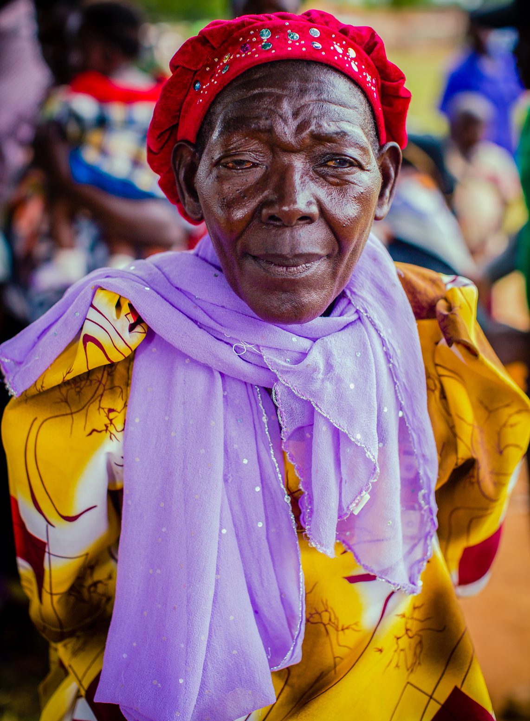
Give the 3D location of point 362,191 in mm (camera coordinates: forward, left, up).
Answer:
(1213, -191, 330)

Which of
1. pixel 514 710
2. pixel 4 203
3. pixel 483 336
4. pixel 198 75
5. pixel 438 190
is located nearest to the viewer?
pixel 198 75

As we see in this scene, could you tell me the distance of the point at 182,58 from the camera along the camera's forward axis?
4.03 ft

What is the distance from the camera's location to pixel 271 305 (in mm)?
1188

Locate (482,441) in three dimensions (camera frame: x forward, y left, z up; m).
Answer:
(1.53, -0.54, -0.20)

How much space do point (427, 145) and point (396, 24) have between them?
23.0 meters

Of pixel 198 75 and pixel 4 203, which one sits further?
pixel 4 203

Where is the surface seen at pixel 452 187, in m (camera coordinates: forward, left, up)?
(3.44, -1.04, 0.96)

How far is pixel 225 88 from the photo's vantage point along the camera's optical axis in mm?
1188

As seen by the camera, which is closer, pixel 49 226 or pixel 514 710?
pixel 514 710

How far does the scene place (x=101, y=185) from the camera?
319cm

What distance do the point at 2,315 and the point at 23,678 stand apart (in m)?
1.94

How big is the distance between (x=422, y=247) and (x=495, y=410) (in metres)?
1.29

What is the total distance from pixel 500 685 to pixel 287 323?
223 cm

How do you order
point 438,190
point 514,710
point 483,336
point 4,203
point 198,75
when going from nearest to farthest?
point 198,75 → point 483,336 → point 514,710 → point 438,190 → point 4,203

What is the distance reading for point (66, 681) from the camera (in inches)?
59.5

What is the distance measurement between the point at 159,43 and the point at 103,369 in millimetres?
7016

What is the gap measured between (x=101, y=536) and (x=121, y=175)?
2241mm

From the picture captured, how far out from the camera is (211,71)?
3.99 ft

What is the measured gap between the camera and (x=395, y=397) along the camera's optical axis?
1.37m

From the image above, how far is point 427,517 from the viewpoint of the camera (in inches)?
55.7

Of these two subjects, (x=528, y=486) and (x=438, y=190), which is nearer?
(x=438, y=190)

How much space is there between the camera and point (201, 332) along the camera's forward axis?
4.18 feet
